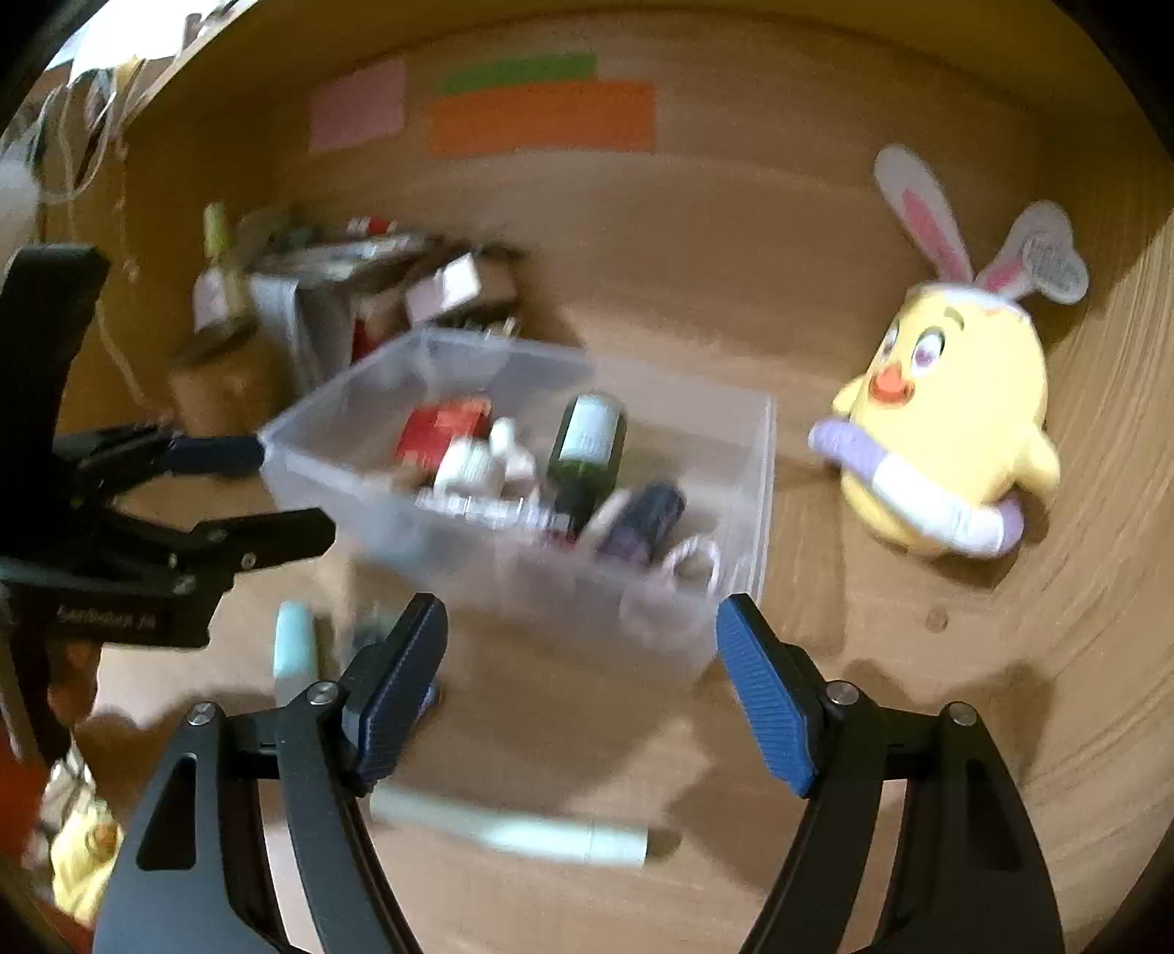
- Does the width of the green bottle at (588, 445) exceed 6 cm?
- no
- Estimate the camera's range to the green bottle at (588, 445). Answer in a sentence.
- The distance between the lens and the green bottle at (588, 445) is 25.6 cm.
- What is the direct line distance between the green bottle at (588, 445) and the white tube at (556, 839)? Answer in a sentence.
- The real-world distance between the green bottle at (588, 445) and the white tube at (556, 839) is approximately 19.9 cm.
